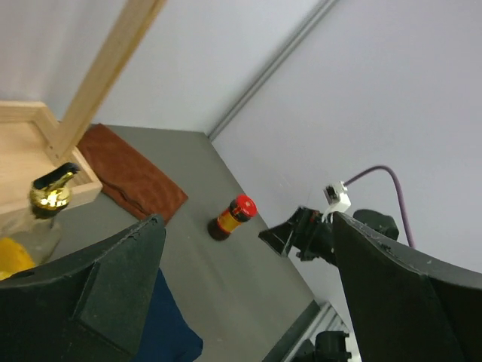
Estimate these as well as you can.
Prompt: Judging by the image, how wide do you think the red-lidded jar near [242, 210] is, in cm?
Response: 5.2 cm

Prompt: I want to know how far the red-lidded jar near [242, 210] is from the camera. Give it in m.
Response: 0.732 m

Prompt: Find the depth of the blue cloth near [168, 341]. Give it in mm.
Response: 487 mm

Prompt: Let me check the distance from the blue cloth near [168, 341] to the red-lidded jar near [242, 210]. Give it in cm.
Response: 33.5 cm

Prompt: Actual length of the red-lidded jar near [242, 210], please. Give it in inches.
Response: 5.8 in

